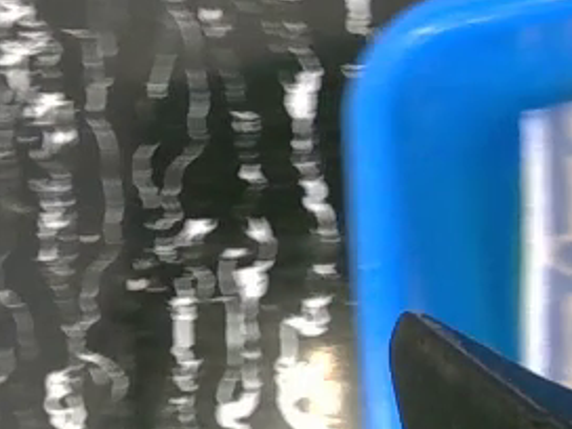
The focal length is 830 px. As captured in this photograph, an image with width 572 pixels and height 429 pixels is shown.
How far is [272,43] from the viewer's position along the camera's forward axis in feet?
1.601

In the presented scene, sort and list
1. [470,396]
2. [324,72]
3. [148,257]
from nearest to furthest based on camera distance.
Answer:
[470,396] → [324,72] → [148,257]

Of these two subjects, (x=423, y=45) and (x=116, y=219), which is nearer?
(x=423, y=45)

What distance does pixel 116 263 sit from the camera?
0.521m

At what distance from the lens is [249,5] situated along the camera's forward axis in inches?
19.54

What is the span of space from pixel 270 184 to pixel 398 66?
0.562 ft

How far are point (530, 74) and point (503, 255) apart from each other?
0.265 ft

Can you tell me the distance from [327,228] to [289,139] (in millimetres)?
56

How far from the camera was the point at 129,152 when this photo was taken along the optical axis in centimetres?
52.4

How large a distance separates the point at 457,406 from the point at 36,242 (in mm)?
470

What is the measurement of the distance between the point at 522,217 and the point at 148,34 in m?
0.270

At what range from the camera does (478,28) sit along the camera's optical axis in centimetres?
31.3

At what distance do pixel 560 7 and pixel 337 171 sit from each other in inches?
7.17

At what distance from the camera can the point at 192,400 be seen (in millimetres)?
489

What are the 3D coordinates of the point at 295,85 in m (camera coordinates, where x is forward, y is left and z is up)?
(0.479, -0.004, 0.074)

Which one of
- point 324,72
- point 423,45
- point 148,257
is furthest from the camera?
point 148,257

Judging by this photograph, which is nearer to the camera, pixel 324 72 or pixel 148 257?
pixel 324 72

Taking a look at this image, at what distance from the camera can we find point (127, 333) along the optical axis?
51.2 cm

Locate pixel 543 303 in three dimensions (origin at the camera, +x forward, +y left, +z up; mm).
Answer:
(360, -105, -37)

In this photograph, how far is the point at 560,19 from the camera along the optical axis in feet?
1.007

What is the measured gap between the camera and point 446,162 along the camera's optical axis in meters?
0.357

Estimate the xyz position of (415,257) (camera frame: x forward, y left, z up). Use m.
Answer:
(0.326, -0.048, -0.017)

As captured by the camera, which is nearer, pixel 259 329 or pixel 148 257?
pixel 259 329
